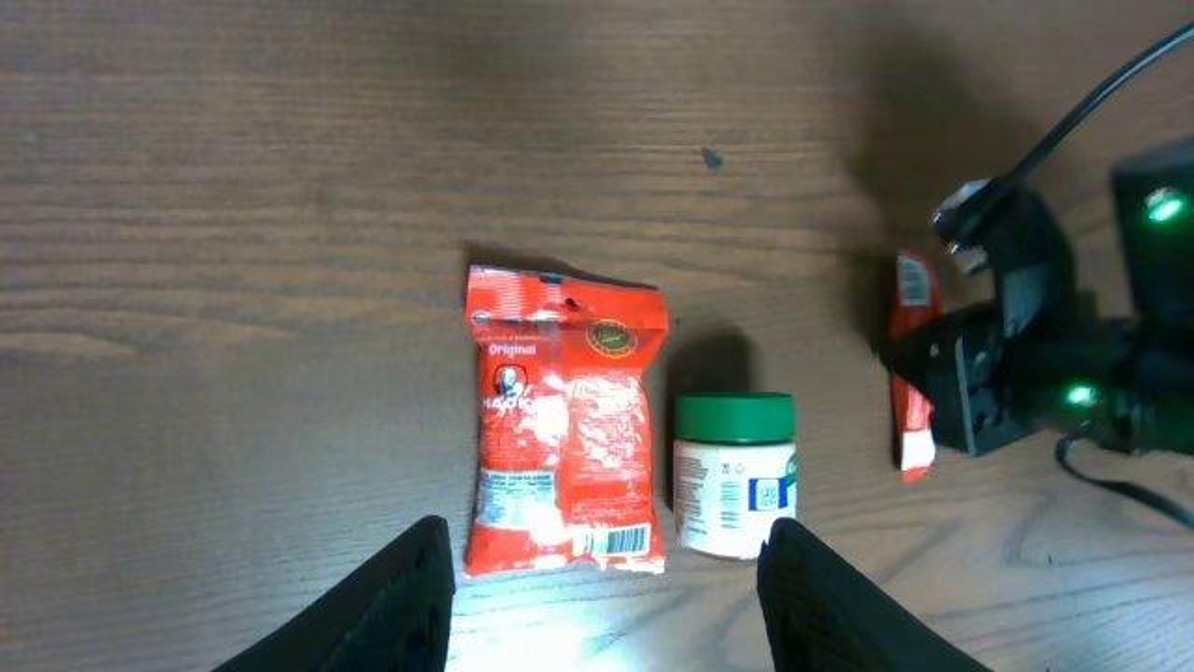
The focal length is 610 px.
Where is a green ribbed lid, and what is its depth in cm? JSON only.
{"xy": [719, 417], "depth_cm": 31.8}
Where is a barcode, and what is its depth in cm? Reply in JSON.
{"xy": [620, 540], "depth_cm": 32.9}
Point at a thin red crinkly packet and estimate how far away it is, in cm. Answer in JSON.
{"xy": [569, 333], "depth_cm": 32.8}
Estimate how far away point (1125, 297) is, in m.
0.47
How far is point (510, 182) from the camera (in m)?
0.35
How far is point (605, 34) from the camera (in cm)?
36.7
